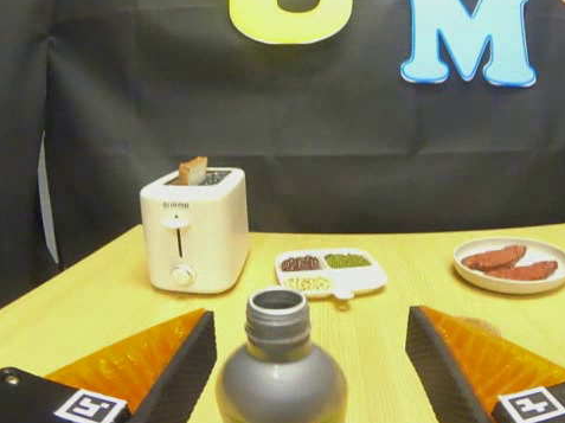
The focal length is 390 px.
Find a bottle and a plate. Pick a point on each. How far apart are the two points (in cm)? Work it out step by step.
Bottle: at (283, 391), depth ≈ 12.2 cm
Plate: at (326, 281), depth ≈ 48.2 cm
Difference across the image ≈ 8.2 cm
Depth difference = 48.2 − 12.2 = 36.0 cm
Straight-line distance = √(difference across the image² + depth difference²) = √(8.2² + 36.0²) = 36.9 cm
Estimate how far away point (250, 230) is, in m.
0.782
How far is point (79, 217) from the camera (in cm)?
78.3
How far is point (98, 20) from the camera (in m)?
0.733
